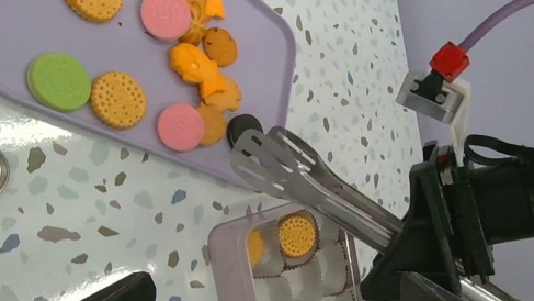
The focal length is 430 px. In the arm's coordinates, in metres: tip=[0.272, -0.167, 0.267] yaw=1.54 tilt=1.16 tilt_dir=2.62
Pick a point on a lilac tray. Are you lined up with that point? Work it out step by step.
Lilac tray: at (26, 21)
Spot straight below the gripper: (35, 263)
Offset right in the image: about -0.019 m
Offset up in the image: about 0.183 m
Image right, in the arm's axes = (cos(yaw), sin(yaw)) = (cos(1.54), sin(1.54)) = (0.031, 1.000)
Image up, in the arm's axes = (-sin(yaw), cos(yaw)) = (-1.000, 0.031)
Move = offset right * image right + offset up * image up = -0.019 * (0.031, 1.000) + 0.183 * (-1.000, 0.031) = (-0.184, -0.013) m
Goal = tip + move = (0.272, -0.167) + (-0.184, -0.013) = (0.088, -0.180) m
Distance to move = sqrt((-0.184)^2 + (-0.013)^2) = 0.184 m
Lined up (within 0.02 m)? 0.184 >= 0.02, so no
